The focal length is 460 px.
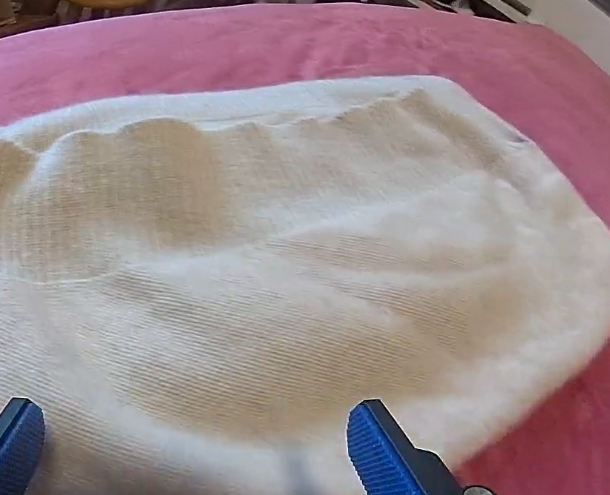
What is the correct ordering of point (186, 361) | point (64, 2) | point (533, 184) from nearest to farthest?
point (186, 361) → point (533, 184) → point (64, 2)

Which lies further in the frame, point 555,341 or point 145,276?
point 555,341

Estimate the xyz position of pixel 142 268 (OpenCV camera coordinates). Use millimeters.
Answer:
(-66, 8, 178)

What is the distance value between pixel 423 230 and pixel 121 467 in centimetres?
18.6

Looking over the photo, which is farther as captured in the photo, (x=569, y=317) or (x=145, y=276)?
(x=569, y=317)

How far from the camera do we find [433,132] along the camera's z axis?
306mm

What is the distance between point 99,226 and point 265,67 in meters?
0.25

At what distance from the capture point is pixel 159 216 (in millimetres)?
194

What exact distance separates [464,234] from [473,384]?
8.5 cm

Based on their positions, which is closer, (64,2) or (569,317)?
(569,317)

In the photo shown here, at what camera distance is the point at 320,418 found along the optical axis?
0.568 feet

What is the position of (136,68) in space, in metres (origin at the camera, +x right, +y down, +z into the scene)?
(-0.125, -0.143, 0.320)

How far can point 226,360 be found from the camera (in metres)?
0.17

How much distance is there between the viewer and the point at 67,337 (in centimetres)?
14.6

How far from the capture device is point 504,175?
12.42 inches

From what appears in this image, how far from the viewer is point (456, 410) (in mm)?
199

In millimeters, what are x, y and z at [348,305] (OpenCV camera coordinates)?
(19, 25, 197)

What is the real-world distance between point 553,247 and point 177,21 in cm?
38.8

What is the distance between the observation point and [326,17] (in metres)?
0.53

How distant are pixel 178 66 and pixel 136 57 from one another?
0.04 m

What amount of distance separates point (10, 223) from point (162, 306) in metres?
0.08

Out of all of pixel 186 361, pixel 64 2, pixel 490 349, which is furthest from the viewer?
pixel 64 2

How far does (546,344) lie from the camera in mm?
240
